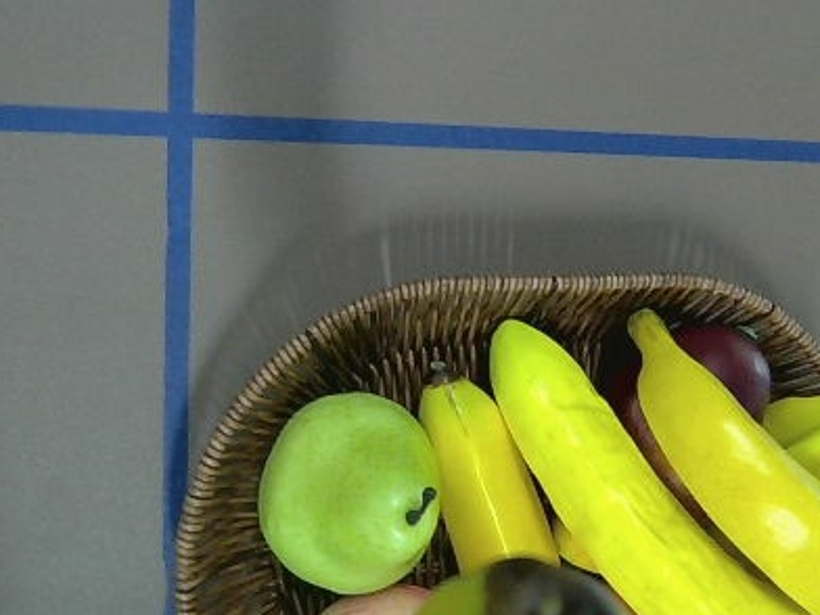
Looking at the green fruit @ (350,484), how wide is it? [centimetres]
About 7.0cm

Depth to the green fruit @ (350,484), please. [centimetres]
About 35.4cm

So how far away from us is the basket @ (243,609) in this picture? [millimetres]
About 401mm

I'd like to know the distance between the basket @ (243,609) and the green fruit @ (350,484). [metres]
About 0.092m

